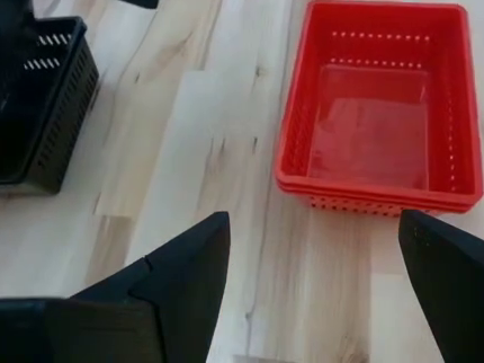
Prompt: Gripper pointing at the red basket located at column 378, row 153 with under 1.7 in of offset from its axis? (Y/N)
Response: N

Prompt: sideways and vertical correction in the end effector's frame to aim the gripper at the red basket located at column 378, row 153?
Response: right: 2.6 in, then down: 1.4 in

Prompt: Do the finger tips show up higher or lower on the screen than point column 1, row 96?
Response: lower

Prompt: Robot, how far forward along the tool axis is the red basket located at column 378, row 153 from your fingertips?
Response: 6.9 in

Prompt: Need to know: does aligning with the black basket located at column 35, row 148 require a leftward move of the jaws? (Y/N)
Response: Y

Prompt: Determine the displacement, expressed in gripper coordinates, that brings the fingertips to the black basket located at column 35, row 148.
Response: left: 7.2 in, then down: 0.9 in, then forward: 5.8 in

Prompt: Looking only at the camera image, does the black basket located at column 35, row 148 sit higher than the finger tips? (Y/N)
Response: Y

